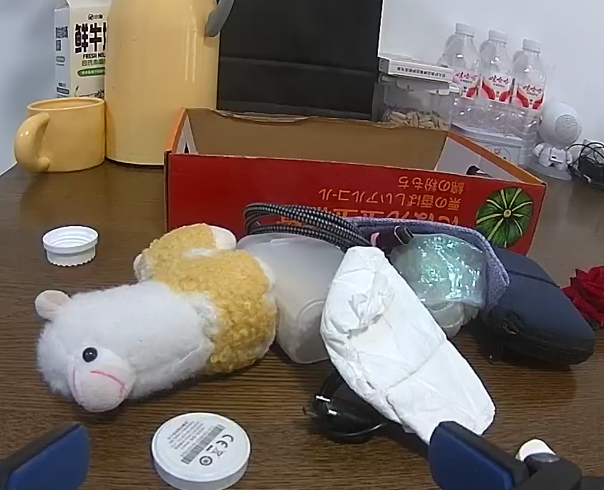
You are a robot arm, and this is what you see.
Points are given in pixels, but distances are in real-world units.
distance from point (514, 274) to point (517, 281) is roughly 12 mm
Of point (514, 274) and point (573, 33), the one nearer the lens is point (514, 274).
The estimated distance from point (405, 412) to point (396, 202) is 231 mm.
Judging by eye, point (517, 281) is 331 mm from the camera.
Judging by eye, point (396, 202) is 424 mm from the camera.
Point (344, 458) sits 219 mm from the camera.
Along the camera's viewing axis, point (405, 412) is 222 mm out.
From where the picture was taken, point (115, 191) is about 518 mm away.
